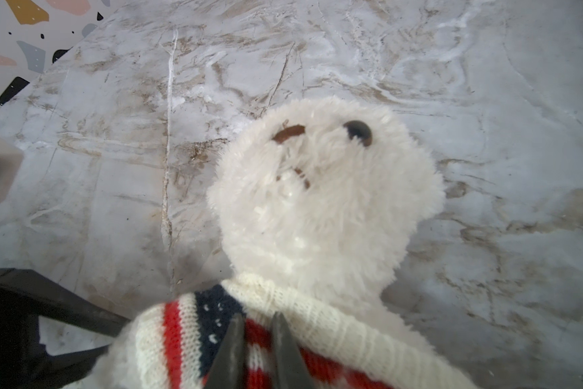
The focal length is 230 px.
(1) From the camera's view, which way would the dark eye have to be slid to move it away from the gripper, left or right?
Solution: Right
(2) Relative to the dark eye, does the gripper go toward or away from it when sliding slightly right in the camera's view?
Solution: Toward
